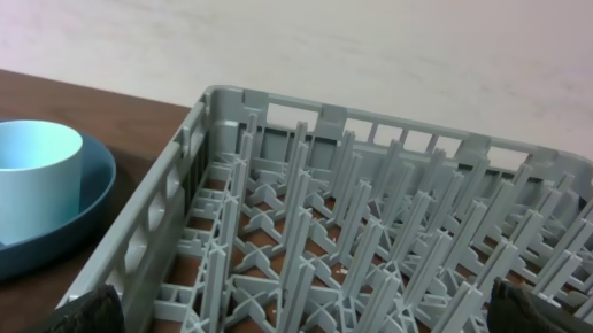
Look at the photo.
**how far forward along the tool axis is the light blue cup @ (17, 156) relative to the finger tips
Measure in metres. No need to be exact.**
0.20

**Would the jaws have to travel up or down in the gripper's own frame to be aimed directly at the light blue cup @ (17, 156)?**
down

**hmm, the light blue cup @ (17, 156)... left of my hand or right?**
left

